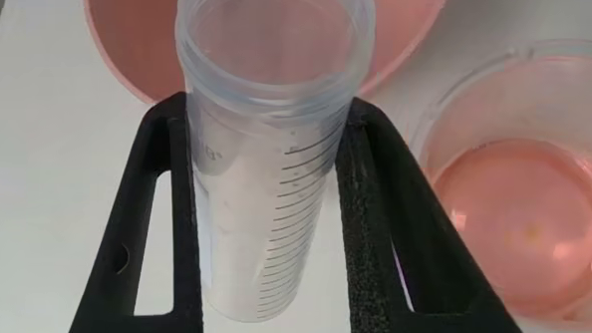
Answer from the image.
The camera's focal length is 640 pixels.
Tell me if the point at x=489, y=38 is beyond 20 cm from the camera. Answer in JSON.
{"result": true}

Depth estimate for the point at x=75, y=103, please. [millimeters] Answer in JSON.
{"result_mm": 340}

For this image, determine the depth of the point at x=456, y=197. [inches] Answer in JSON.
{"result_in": 11.3}

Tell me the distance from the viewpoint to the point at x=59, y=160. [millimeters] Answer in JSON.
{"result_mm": 336}

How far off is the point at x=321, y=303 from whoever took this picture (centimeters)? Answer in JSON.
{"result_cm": 29.5}

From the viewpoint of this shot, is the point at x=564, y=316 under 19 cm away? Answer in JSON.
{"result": false}

